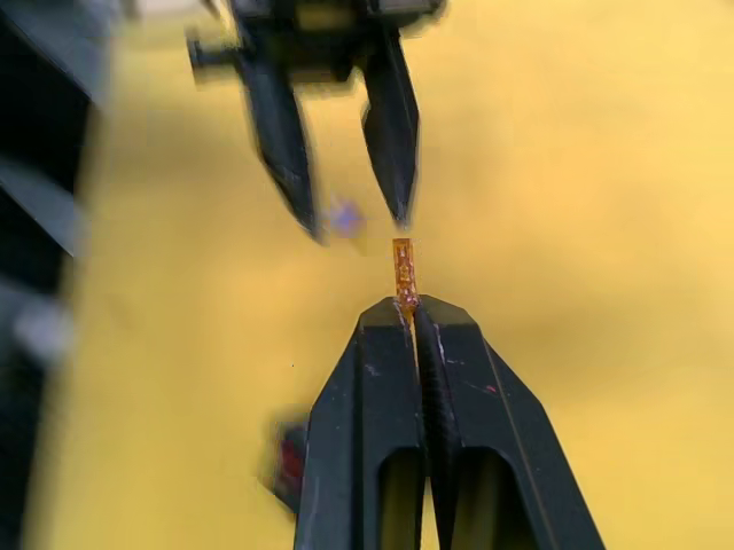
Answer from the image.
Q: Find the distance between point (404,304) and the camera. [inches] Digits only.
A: 3.7
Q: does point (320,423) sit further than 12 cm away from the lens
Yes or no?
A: No.
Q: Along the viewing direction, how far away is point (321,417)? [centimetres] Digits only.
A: 6.4
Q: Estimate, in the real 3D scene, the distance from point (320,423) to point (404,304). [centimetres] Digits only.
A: 3.7
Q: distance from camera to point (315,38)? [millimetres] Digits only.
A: 163
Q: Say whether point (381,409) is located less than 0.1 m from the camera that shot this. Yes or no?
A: Yes.
